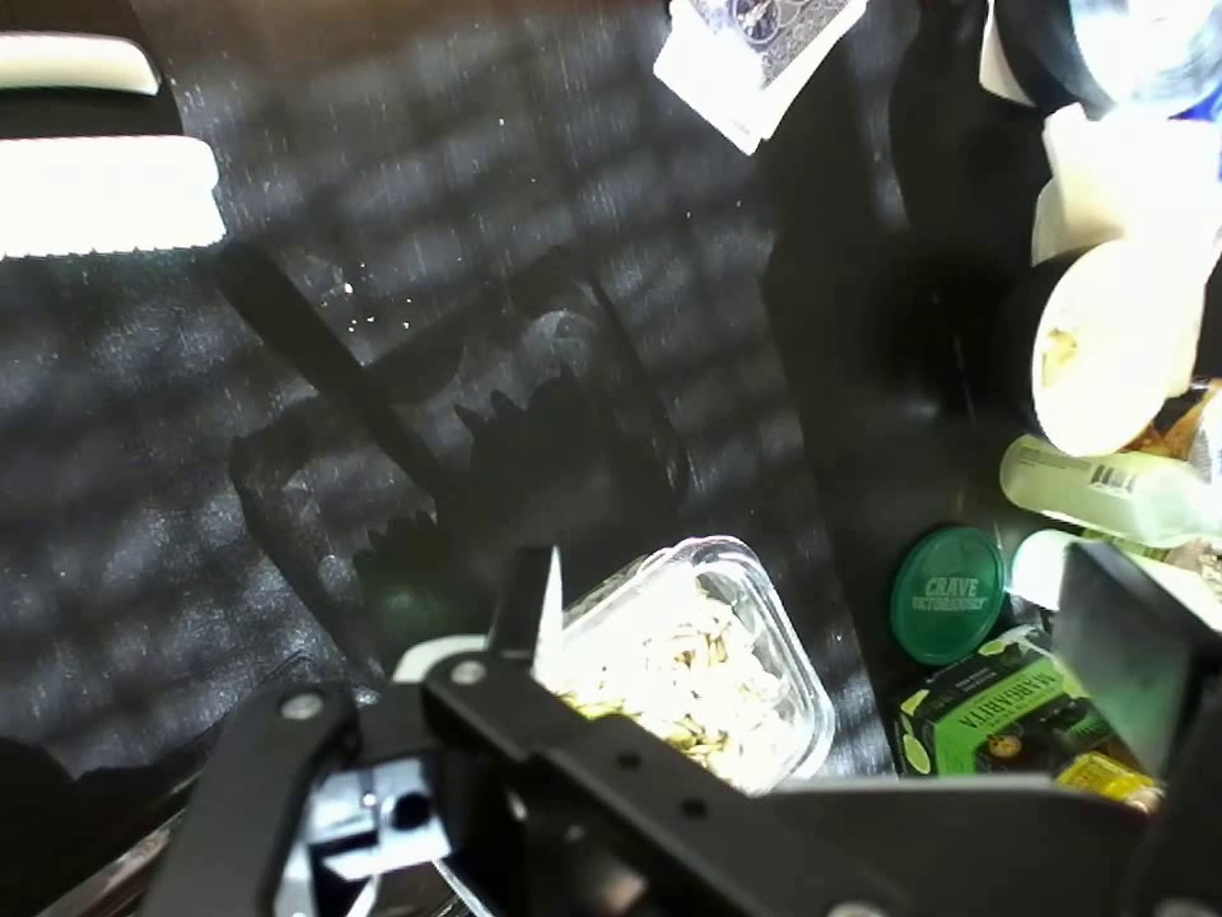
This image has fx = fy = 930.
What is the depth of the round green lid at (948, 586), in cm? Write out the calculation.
Real size ≈ 8.7 cm
Opposite edges: (948, 525), (948, 665)
Apparent size = 665 − 525 = 140 px
Depth = focal length × real size ÷ apparent size = 930 × 8.7 ÷ 140 = 57.8 cm
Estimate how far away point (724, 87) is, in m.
0.43
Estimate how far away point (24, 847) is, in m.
0.36
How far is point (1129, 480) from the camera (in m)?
0.50
